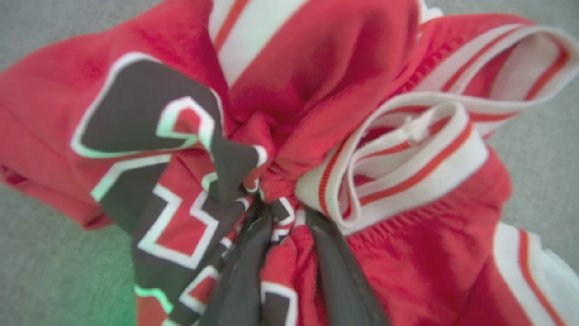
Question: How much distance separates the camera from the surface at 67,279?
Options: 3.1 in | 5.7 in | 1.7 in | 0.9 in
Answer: 3.1 in

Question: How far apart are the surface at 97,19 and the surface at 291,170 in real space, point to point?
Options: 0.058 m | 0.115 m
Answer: 0.115 m

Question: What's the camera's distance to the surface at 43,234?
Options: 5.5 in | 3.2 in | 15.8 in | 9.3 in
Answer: 3.2 in

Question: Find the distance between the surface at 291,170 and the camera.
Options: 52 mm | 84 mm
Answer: 84 mm

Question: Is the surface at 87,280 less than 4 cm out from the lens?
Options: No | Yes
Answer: No

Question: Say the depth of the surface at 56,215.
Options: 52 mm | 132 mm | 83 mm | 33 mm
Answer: 83 mm

